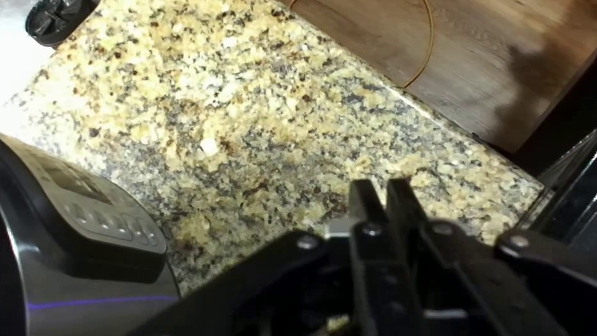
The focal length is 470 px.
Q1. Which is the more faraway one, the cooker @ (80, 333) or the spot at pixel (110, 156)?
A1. The spot at pixel (110, 156), by depth.

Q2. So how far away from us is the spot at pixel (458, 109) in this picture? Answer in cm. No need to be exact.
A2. Somewhere near 124cm.

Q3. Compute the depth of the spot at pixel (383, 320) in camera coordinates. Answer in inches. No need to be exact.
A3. Close to 3in.

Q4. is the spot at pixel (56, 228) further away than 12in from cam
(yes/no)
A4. no

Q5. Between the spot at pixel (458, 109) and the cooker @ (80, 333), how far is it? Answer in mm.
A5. Around 1182mm.

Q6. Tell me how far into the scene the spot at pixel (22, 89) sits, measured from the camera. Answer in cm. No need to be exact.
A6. Estimated at 42cm.

